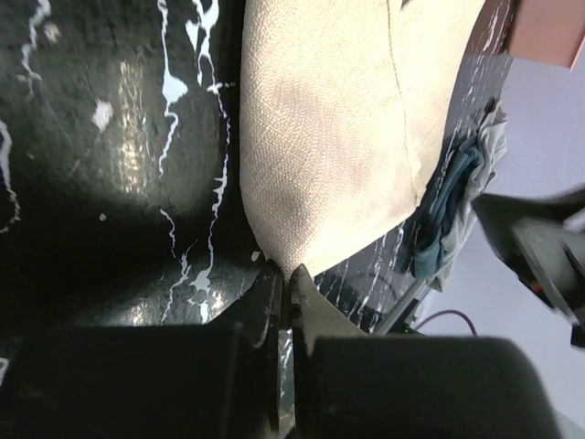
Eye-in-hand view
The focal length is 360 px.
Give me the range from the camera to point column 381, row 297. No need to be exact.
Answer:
about 41cm
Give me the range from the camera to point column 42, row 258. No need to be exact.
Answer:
about 8cm
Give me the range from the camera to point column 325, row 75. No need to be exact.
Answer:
about 14cm
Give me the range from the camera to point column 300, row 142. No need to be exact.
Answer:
about 13cm
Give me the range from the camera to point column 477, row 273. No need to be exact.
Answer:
about 77cm
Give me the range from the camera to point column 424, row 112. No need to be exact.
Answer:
about 24cm
